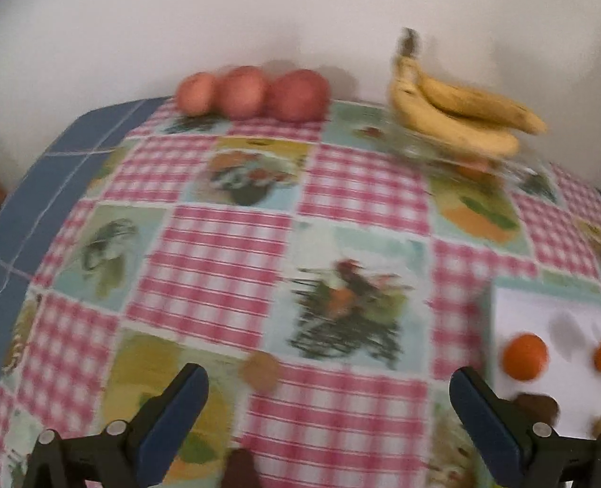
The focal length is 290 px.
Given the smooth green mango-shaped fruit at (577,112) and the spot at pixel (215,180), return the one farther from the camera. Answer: Not in frame
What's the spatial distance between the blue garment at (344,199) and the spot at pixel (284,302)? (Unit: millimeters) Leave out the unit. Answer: No blue garment visible
distance from the spot at pixel (411,53) to the spot at pixel (143,71)? (Unit: millimeters) Leave out the unit. Answer: 457
Give a pixel on the tablecloth, and its distance along the optical axis in millimeters. Answer: (227,250), 242 millimetres
